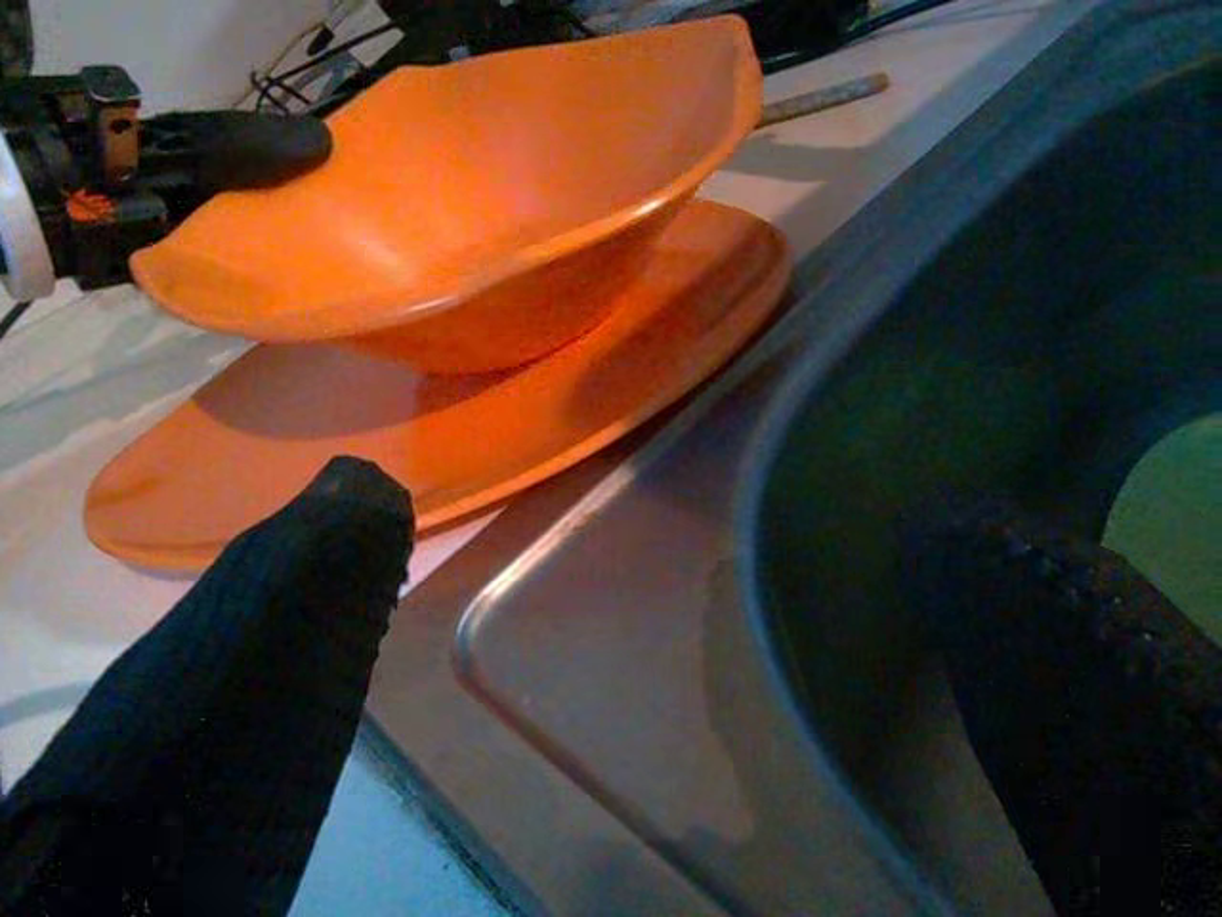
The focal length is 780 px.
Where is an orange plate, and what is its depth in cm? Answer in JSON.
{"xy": [468, 440], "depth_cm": 22.7}
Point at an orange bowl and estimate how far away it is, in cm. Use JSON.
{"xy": [472, 224], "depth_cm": 30.3}
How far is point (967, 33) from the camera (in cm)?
35.5
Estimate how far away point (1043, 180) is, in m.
0.27
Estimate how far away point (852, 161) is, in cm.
29.1
